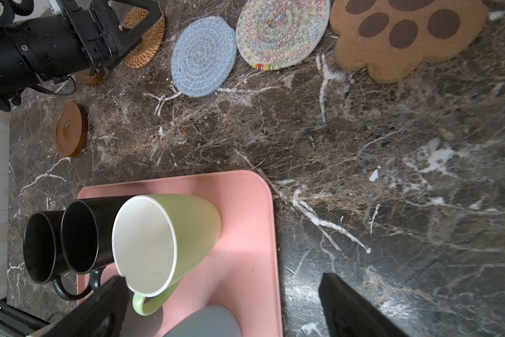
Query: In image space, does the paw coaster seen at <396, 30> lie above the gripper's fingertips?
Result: yes
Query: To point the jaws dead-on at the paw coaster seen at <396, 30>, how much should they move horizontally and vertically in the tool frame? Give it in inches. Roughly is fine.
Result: 6 in to the right, then 4 in up
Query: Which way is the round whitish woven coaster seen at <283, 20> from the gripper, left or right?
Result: right
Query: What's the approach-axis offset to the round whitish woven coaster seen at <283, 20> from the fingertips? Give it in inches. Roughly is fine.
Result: 9 in
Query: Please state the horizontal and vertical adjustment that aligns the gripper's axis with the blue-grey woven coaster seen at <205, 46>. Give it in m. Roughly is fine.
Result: 0.02 m to the left, then 0.11 m up
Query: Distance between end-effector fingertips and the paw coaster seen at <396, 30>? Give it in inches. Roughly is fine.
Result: 10 in
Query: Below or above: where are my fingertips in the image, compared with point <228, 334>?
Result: above
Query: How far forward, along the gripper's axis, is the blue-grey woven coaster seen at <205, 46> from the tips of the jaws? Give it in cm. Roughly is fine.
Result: 26 cm
